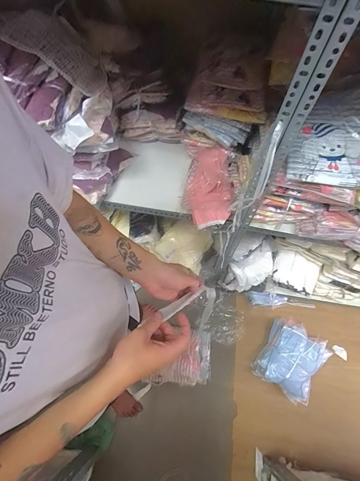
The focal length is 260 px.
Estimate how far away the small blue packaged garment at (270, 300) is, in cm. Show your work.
Edge pixels: (247, 297), (287, 300)
True span ≈ 23.0 cm
Span in pixels = √((287 - 247)² + (300 - 297)²) = 40 px
Depth = focal length × true span / span in pixels = 260 × 23.0 / 40 = 149.5 cm
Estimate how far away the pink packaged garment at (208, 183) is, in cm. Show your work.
Edge pixels: (202, 148), (212, 225)
True span ≈ 27.4 cm
Span in pixels = √((212 - 202)² + (225 - 148)²) = 78 px
Depth = focal length × true span / span in pixels = 260 × 27.4 / 78 = 91.3 cm
